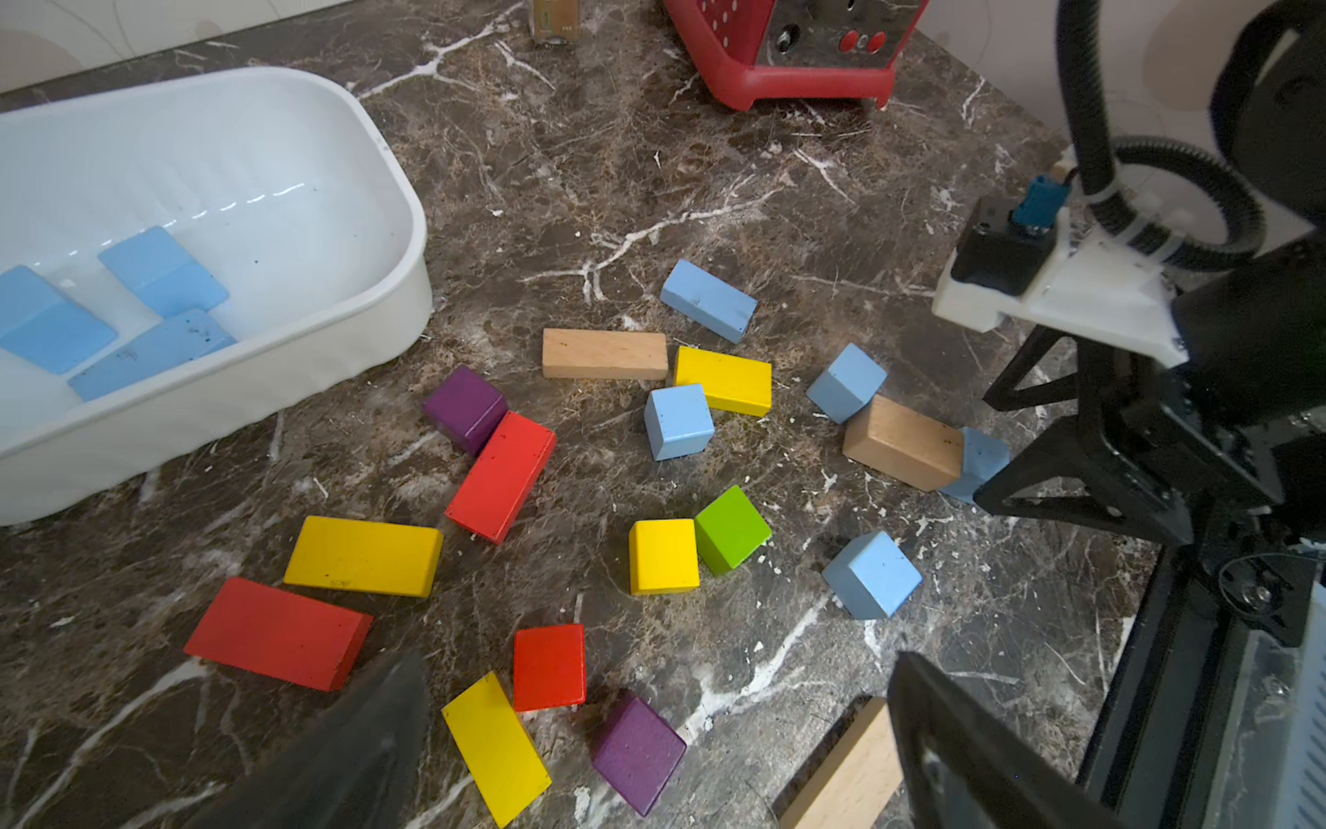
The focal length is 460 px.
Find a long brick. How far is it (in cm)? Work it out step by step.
Position in the image: (706, 302)
Edges: (668, 277), (748, 323)
Apparent size = sqrt((748 - 668)^2 + (323 - 277)^2) = 92 px
Real size ≈ 6.0 cm
Distance from the camera = focal length * real size / apparent size = 460 * 6.0 / 92 = 30.0 cm
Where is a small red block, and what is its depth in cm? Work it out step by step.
Position in the image: (548, 662)
Edges: (513, 669), (585, 667)
Apparent size = sqrt((585 - 513)^2 + (669 - 667)^2) = 72 px
Real size ≈ 3.0 cm
Distance from the camera = focal length * real size / apparent size = 460 * 3.0 / 72 = 19.2 cm
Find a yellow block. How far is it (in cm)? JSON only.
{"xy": [494, 748], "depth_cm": 19.5}
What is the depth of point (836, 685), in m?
0.241
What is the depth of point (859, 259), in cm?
36.8
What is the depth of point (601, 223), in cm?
33.7
